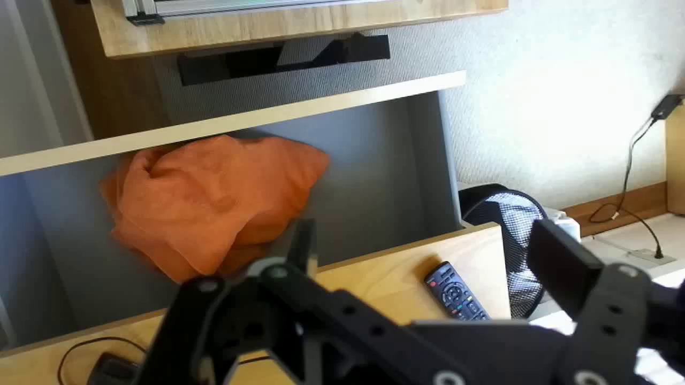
depth check: the surface at column 662, row 251 vs the surface at column 121, row 164, which is farther
a: the surface at column 121, row 164
b: the surface at column 662, row 251
-> b: the surface at column 662, row 251
Checking: how far is the surface at column 534, row 313 from my camera right now?
a: 732mm
b: 1060mm
-> b: 1060mm
Depth reading at the surface at column 577, row 202?
a: 1013mm
b: 695mm
c: 1478mm
-> c: 1478mm
Depth order question: does the surface at column 462, row 304 come after the surface at column 73, row 81 going away from the camera?
a: No
b: Yes
-> a: No
Can you measure the surface at column 662, row 251 to the surface at column 462, row 304?
a: 645mm
b: 1983mm
c: 1131mm
-> c: 1131mm
